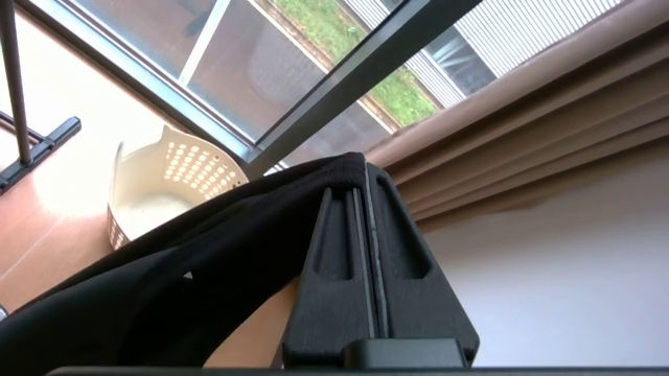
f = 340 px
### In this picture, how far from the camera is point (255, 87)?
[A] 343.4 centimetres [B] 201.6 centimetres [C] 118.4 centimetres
[C] 118.4 centimetres

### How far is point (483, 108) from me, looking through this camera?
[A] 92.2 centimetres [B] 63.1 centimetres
[B] 63.1 centimetres

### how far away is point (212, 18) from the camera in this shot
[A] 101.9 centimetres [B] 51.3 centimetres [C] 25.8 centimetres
[A] 101.9 centimetres

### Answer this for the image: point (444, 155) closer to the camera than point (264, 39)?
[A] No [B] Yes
[B] Yes

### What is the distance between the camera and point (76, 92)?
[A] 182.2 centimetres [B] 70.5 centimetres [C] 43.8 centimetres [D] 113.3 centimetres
[D] 113.3 centimetres

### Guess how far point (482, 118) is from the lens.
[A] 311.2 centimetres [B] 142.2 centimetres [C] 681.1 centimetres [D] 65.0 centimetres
[D] 65.0 centimetres

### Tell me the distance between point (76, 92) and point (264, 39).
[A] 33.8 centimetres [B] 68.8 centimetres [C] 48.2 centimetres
[B] 68.8 centimetres

